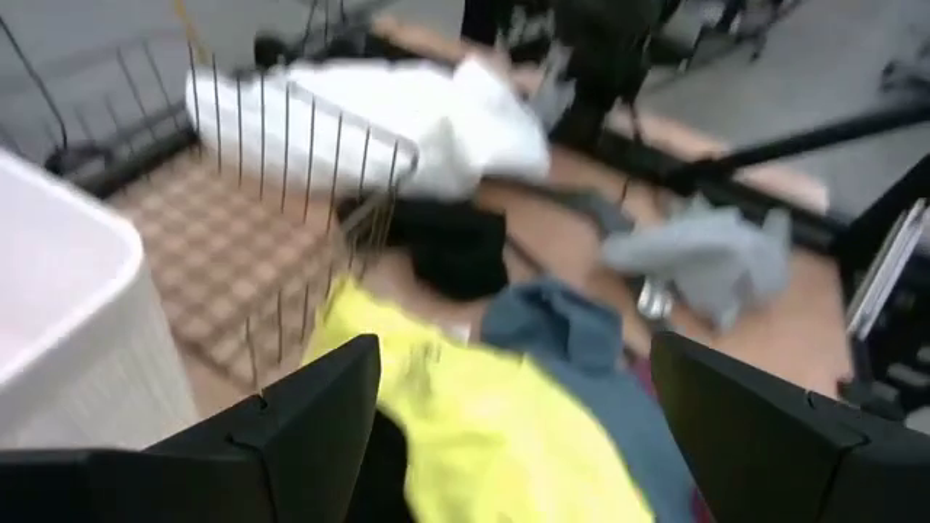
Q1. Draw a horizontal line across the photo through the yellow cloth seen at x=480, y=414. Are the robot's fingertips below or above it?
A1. above

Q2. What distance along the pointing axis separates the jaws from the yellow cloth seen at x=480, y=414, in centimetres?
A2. 15.8

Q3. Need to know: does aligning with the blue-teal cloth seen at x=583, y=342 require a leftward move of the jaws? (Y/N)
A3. N

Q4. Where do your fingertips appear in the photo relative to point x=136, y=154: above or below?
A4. below

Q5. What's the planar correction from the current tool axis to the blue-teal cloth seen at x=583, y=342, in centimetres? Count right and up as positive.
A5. 8.3, -13.5

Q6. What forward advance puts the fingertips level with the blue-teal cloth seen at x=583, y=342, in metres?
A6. 0.245

